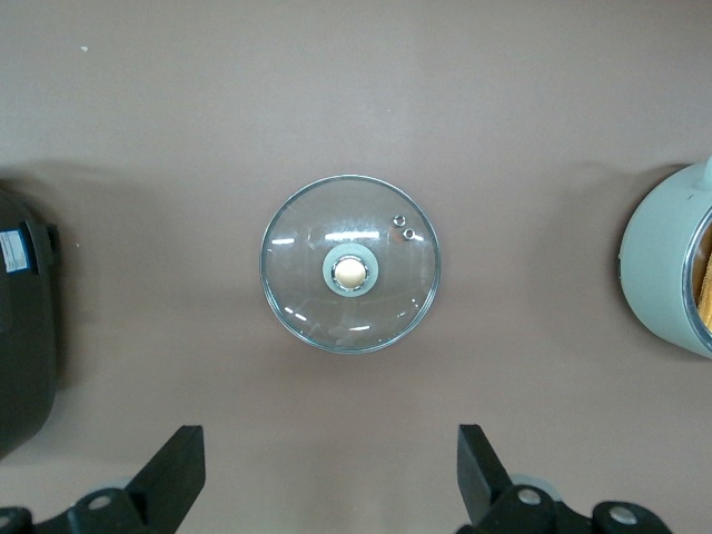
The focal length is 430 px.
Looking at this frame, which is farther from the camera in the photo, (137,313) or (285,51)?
(137,313)

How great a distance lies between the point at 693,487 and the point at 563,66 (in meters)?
0.636

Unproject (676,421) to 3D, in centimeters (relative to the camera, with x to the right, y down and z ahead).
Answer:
(46.0, 21.7, 62.0)

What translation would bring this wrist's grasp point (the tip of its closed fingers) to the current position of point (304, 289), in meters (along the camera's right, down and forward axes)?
(-0.064, -0.038, 0.417)

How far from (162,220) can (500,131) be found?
453 mm

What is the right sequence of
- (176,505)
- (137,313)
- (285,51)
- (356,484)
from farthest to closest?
(356,484) → (137,313) → (285,51) → (176,505)

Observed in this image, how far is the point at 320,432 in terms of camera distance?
0.618 meters

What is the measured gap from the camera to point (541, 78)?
0.539m

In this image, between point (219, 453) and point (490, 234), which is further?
point (219, 453)

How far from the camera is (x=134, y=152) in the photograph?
0.550 m

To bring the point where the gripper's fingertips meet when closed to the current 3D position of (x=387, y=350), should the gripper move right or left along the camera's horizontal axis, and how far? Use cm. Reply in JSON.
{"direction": "right", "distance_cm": 4.9}

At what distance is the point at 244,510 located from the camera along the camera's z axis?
2.093 feet

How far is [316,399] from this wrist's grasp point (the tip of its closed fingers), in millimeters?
463

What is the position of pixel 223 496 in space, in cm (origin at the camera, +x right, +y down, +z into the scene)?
(-20.2, 33.3, 63.4)

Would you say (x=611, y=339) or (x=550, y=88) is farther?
(x=611, y=339)

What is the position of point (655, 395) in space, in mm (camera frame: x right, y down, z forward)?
(425, 177, 613)

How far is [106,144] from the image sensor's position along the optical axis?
0.548 metres

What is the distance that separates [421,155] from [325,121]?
0.424 ft

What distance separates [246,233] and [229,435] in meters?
0.293

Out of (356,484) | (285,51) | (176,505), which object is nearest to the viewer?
(176,505)

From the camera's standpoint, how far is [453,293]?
0.585 metres

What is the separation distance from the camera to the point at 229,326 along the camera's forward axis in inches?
23.23

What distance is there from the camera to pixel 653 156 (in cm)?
55.6

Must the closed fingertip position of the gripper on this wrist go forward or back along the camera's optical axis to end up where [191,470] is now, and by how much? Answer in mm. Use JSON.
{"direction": "back", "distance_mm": 22}

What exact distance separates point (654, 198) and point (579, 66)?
0.625 feet

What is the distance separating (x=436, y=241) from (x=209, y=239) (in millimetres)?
300

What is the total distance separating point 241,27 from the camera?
526 mm
